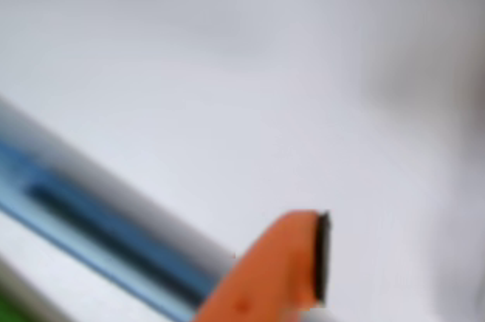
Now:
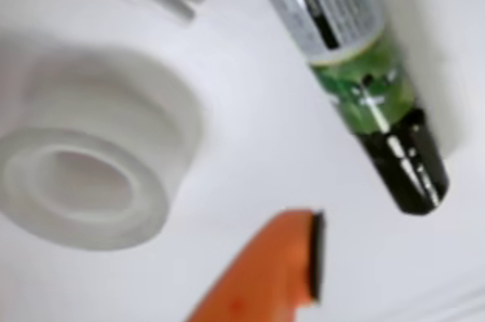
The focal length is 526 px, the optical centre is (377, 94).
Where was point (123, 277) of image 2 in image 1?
out of view
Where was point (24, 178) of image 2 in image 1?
out of view
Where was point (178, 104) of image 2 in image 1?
out of view
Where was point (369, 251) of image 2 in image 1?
out of view
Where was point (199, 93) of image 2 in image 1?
out of view
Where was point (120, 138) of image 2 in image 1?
out of view
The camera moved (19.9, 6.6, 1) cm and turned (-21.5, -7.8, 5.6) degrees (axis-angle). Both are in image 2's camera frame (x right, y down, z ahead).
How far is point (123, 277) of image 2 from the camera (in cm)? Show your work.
Same point in image 1: out of view, so can't triangulate
Depth ≈ 18.5 cm
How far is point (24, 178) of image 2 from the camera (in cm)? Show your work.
Same point in image 1: out of view, so can't triangulate
Depth ≈ 13.3 cm
